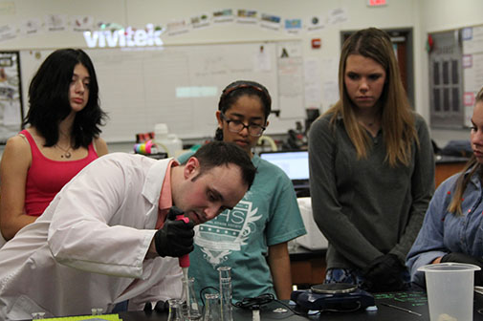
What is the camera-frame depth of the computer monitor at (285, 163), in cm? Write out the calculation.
Edge pixels: (260, 157), (308, 155)
Real size across the line of sight: about 31.7 cm
Apparent size = sqrt((308 - 260)^2 + (157 - 155)^2) = 48 px
Focal length: about 660 px
Depth = focal length * real size / apparent size = 660 * 31.7 / 48 = 435.9 cm
